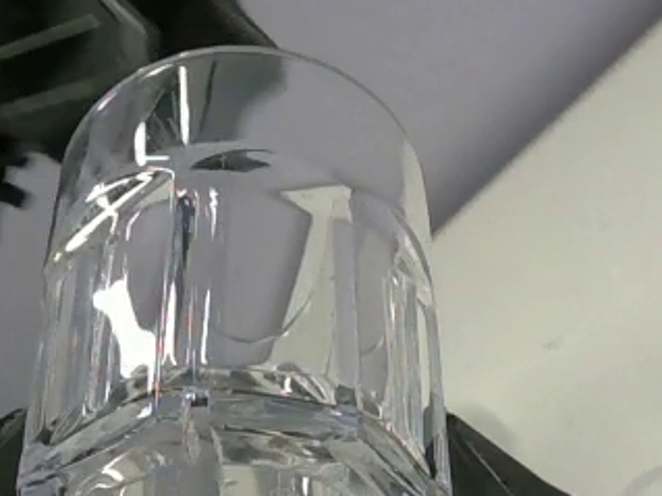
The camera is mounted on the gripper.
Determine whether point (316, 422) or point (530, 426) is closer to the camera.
point (316, 422)
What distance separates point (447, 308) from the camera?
roughly 763mm
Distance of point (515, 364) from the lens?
roughly 666mm
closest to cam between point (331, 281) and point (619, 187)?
point (331, 281)
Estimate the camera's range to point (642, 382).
roughly 584mm
